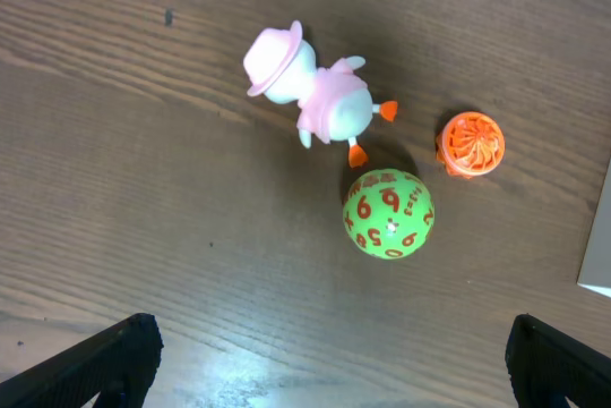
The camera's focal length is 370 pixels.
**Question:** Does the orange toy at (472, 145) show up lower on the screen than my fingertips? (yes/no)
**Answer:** No.

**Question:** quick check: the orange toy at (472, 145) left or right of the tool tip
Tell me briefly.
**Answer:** Right, that's it.

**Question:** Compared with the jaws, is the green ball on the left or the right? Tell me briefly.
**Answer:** right

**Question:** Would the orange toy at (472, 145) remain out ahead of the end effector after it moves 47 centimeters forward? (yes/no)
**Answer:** No

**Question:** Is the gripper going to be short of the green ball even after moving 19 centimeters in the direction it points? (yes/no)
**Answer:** No

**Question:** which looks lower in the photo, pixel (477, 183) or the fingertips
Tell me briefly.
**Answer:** The fingertips are lower in the photo.

